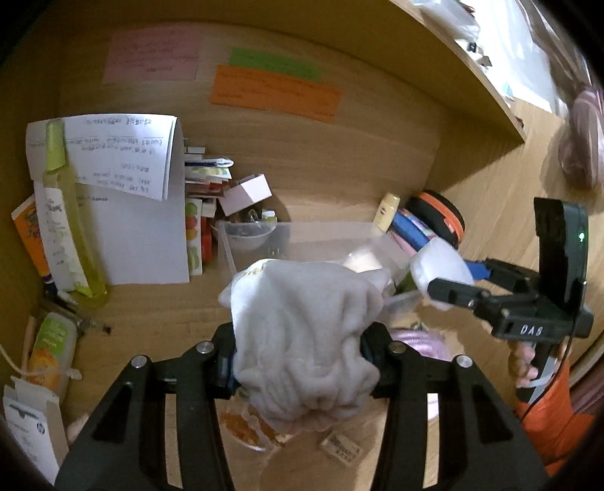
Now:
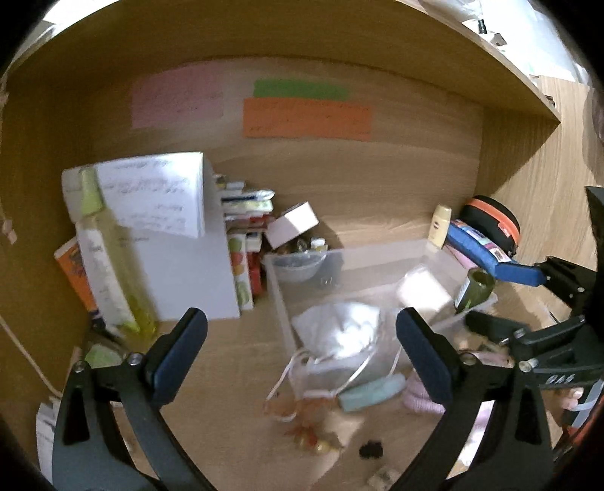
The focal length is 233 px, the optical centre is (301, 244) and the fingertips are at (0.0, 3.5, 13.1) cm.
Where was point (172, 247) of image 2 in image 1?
[131, 208]
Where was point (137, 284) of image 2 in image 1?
[92, 246]
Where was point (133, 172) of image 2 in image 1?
[103, 128]
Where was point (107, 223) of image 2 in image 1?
[68, 180]
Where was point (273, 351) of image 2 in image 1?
[221, 317]
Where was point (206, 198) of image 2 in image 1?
[173, 161]
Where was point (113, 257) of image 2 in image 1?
[71, 217]
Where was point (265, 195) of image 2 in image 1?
[225, 163]
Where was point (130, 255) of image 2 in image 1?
[87, 215]
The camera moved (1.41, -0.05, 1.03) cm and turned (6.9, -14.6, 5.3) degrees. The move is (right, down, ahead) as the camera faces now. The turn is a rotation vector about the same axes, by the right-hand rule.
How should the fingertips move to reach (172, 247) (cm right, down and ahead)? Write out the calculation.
Same point in image 1: (131, 208)
Lens distortion: too large to triangulate
Estimated depth ≈ 23.0 cm
Right of the camera ≈ -14.4 cm
Down from the camera ≈ 0.3 cm
From the fingertips = (right, down, depth) − fingertips = (-14.4, 0.3, 23.0) − (0.0, 3.5, 13.1) = (-14.4, -3.2, 9.9) cm
Would the fingertips close on that exact spot? no
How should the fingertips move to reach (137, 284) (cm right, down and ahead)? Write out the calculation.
Same point in image 1: (92, 246)
Lens distortion: too large to triangulate
Estimated depth ≈ 23.6 cm
Right of the camera ≈ -20.7 cm
Down from the camera ≈ 5.1 cm
From the fingertips = (right, down, depth) − fingertips = (-20.7, 5.1, 23.6) − (0.0, 3.5, 13.1) = (-20.7, 1.6, 10.5) cm
Would the fingertips close on that exact spot? no
